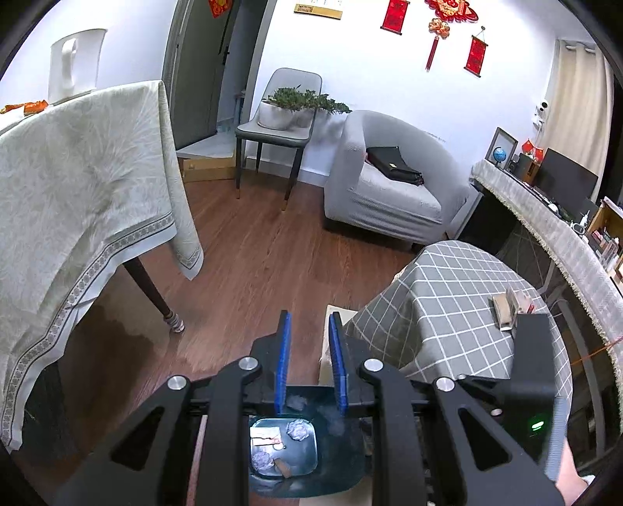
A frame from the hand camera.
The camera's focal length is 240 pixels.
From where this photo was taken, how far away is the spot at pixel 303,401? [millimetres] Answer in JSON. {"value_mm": 493}
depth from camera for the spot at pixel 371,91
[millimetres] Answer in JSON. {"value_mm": 1281}
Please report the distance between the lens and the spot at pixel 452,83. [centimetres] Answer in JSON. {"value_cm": 109.5}
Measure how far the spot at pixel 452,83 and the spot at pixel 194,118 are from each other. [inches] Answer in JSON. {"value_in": 92.0}
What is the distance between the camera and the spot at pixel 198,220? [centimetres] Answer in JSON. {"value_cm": 115.6}
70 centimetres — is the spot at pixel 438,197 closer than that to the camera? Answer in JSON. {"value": false}
